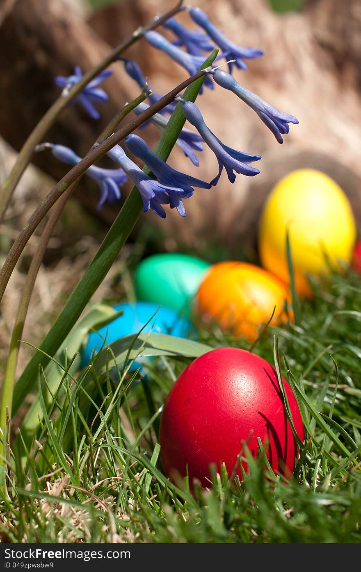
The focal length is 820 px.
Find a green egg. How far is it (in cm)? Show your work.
Position in the image: (170, 279)
Opposite edges: (135, 283), (204, 276)
Size in pixels = √((204 − 135)² + (283 − 276)²) = 69 px
Physical size ≈ 3.6 cm
Depth = focal length × physical size / size in pixels = 820 × 3.6 / 69 = 42.8 cm
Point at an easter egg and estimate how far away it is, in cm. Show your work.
Position in the image: (226, 416)
Opposite edges: (159, 438), (294, 396)
Size in pixels = √((294 − 159)² + (438 − 396)²) = 141 px
Physical size ≈ 4.4 cm
Depth = focal length × physical size / size in pixels = 820 × 4.4 / 141 = 25.6 cm
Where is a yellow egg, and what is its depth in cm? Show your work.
Position in the image: (307, 227)
Opposite edges: (298, 292), (313, 170)
Size in pixels = √((313 − 298)² + (292 − 170)²) = 123 px
Physical size ≈ 6.5 cm
Depth = focal length × physical size / size in pixels = 820 × 6.5 / 123 = 43.3 cm
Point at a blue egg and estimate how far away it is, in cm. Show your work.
Position in the image: (135, 326)
Opposite edges: (87, 342), (185, 318)
Size in pixels = √((185 − 87)² + (342 − 318)²) = 101 px
Physical size ≈ 4.6 cm
Depth = focal length × physical size / size in pixels = 820 × 4.6 / 101 = 37.3 cm
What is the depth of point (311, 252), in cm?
42.7
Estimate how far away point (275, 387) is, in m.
0.26
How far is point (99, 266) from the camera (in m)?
0.26
